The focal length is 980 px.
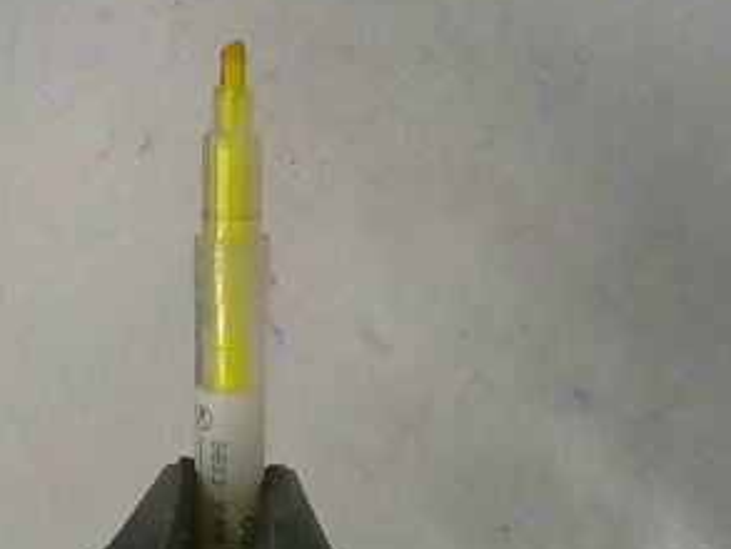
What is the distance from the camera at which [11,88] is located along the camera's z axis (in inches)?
13.74

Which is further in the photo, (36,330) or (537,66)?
(36,330)

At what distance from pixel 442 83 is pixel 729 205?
0.258 feet

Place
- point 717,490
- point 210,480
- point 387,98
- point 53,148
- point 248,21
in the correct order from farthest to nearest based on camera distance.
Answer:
point 53,148, point 248,21, point 387,98, point 717,490, point 210,480

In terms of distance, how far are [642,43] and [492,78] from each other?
0.04 m

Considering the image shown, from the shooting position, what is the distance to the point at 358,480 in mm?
268

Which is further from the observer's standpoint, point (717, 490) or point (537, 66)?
point (537, 66)

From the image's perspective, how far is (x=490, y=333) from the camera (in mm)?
252

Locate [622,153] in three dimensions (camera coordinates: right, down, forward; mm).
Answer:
(59, -28, 238)

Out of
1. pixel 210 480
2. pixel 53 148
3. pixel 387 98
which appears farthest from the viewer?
pixel 53 148

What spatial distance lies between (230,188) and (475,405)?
131mm

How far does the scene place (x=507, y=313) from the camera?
250mm

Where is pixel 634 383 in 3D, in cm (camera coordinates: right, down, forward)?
(6.2, 2.6, 23.3)

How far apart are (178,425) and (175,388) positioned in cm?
1.2

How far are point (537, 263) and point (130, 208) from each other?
0.14m

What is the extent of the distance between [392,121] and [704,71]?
0.258ft

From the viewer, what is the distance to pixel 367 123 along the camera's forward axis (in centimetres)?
27.3

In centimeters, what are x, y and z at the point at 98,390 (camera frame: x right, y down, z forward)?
(-9.0, 3.9, 32.1)

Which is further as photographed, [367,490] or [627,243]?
[367,490]

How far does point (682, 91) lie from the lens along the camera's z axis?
0.23m

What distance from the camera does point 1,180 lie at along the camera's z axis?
350 mm

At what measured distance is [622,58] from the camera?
24.0 cm

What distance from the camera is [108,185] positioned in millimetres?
322
